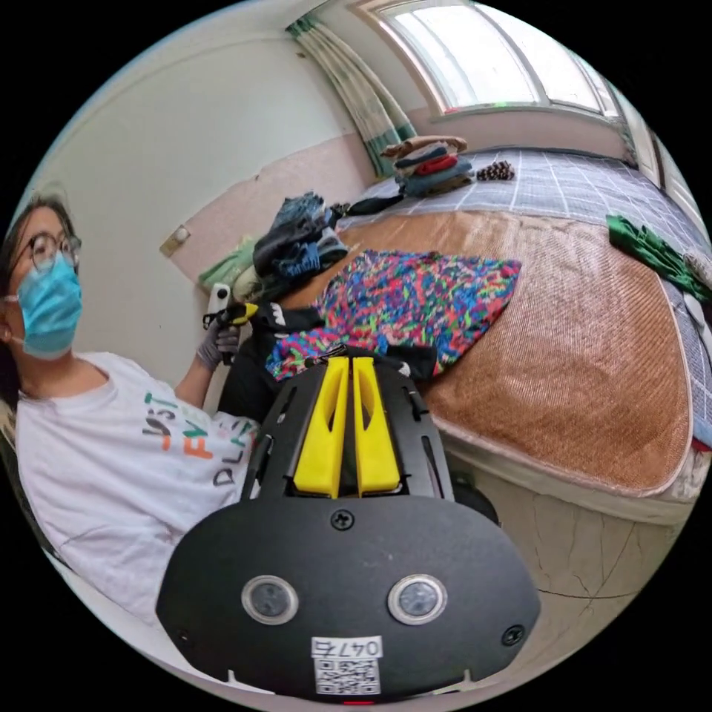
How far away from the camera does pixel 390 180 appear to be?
1.338 metres

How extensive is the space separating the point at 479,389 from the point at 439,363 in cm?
7.3

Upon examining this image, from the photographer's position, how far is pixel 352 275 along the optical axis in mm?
583

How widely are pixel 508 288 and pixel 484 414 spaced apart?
0.850 feet

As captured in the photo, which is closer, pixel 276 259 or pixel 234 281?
pixel 276 259

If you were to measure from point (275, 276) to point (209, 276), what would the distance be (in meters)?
0.669

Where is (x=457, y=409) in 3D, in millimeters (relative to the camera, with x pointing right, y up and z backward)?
(141, -66, -272)

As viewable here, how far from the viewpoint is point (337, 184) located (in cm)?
137.7

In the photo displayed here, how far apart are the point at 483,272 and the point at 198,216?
1516 millimetres

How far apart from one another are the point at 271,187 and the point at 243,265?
70.3 centimetres

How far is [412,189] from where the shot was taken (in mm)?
738

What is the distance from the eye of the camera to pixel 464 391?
0.280 m

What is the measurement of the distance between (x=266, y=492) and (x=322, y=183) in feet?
6.339

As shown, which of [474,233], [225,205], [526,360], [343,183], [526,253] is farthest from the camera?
[343,183]

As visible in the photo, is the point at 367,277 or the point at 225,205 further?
the point at 225,205

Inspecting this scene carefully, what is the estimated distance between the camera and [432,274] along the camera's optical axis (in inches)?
17.31

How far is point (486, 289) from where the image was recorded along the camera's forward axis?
0.350 metres

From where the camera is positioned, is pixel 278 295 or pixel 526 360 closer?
pixel 526 360

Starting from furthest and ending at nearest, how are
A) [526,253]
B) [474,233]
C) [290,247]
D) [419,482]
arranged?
[290,247]
[474,233]
[526,253]
[419,482]

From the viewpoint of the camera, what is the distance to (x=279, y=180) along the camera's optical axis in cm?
109.4

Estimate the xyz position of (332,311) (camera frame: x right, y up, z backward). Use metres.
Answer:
(-0.067, 0.133, -0.536)

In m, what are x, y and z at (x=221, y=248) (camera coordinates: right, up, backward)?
(-0.866, 0.716, -1.049)

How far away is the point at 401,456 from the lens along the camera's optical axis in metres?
0.067
